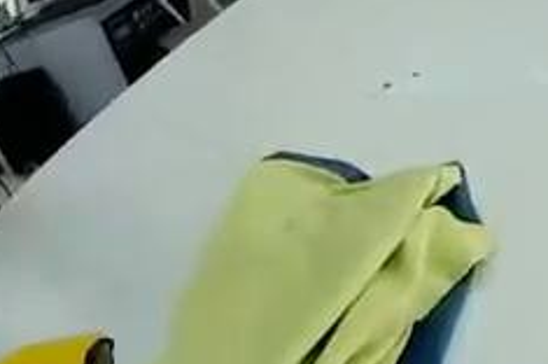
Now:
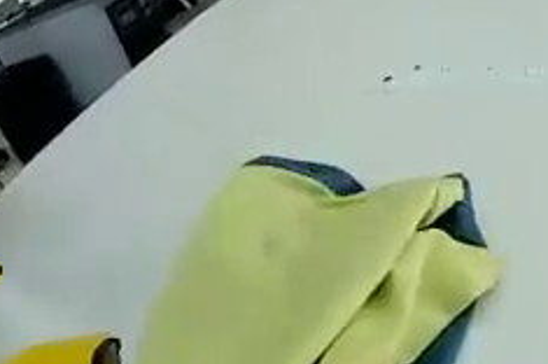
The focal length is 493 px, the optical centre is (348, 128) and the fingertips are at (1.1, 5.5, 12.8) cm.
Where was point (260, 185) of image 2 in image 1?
[278, 176]
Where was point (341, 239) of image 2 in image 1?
[355, 218]
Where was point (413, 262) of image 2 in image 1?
[421, 235]
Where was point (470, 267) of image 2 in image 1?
[469, 241]
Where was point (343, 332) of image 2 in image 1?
[363, 293]
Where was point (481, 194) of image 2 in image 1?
[475, 182]
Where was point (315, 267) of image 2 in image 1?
[333, 242]
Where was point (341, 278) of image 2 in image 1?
[358, 249]
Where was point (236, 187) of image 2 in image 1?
[256, 179]
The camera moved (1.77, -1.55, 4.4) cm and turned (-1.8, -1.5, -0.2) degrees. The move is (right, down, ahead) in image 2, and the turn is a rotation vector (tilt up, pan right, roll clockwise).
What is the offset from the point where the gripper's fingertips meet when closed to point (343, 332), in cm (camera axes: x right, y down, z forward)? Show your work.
In image 1: (363, 293)
Lens distortion: too large to triangulate
Depth by eye ≈ 22.1 cm
Right of the camera ≈ -0.2 cm
Down from the camera ≈ 9.7 cm
From the fingertips = (right, down, depth) − fingertips = (-0.2, 9.7, 22.1) − (1.1, 5.5, 12.8) = (-1.3, 4.2, 9.3) cm
Is that point where the fingertips would close? no
